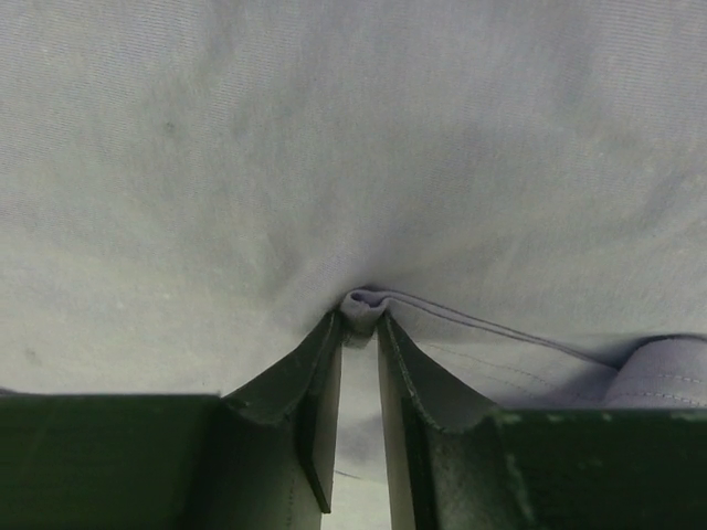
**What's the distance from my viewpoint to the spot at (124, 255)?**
0.145 m

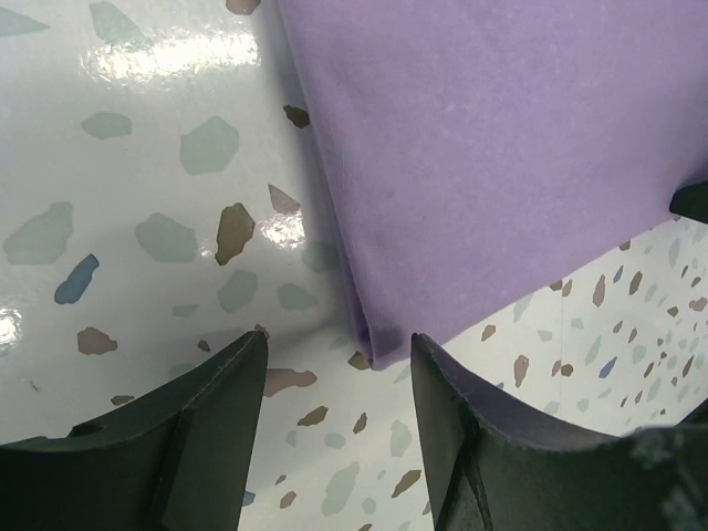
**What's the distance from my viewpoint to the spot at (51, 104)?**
0.108 m

